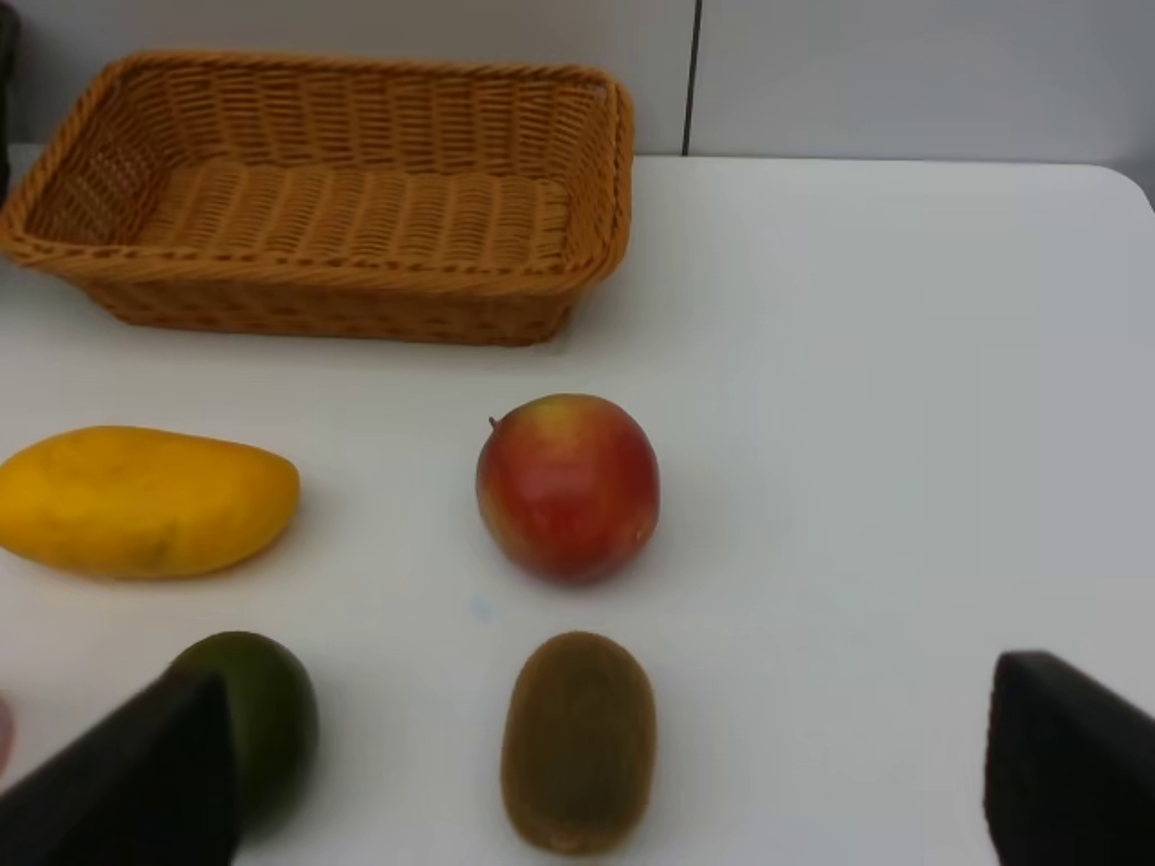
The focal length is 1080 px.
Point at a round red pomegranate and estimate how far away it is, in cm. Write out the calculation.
Position in the image: (569, 489)
Edge pixels: (568, 394), (568, 583)
Size in the image = 583 - 394 = 189 px
Actual size ≈ 7.6 cm
Depth = focal length * actual size / size in the image = 1080 * 7.6 / 189 = 43.4 cm
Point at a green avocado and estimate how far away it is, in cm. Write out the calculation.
Position in the image: (253, 722)
Edge pixels: (219, 633), (292, 784)
Size in the image = sqrt((292 - 219)^2 + (784 - 633)^2) = 168 px
Actual size ≈ 5.9 cm
Depth = focal length * actual size / size in the image = 1080 * 5.9 / 168 = 37.9 cm
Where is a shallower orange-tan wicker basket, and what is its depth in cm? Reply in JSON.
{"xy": [345, 300], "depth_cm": 52.3}
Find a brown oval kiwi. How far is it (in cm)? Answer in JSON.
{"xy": [578, 740], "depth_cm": 36.8}
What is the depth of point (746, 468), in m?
0.506
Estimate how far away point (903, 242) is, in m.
0.629
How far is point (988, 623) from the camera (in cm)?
44.7
